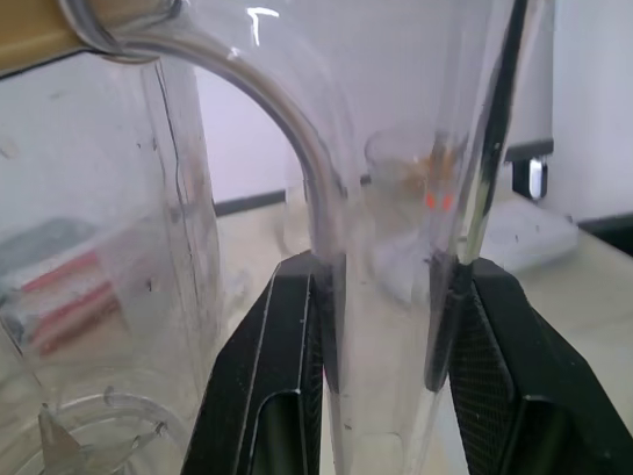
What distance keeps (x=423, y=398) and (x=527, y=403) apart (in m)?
0.031

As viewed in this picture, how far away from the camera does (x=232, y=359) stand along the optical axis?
0.062 meters

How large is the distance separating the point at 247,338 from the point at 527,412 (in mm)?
38

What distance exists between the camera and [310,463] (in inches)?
2.64

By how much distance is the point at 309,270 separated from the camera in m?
0.076

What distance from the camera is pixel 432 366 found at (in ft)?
0.267

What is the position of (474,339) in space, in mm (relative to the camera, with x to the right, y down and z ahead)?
(25, 16, 71)

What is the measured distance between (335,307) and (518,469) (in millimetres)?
35

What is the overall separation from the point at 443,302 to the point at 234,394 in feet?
0.119

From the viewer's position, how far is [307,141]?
7.2 centimetres

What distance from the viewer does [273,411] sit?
0.060 m

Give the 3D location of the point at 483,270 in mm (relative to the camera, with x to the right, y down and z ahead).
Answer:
(29, 6, 79)

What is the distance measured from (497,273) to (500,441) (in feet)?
0.089

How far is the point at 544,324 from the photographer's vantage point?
0.067 metres

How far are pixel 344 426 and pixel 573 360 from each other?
5.1 centimetres

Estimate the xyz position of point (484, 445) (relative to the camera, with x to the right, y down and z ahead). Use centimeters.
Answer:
(2.5, 3.1, 6.7)

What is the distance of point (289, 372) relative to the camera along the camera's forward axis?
0.204 ft

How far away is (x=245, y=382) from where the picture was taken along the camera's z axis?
2.37 inches
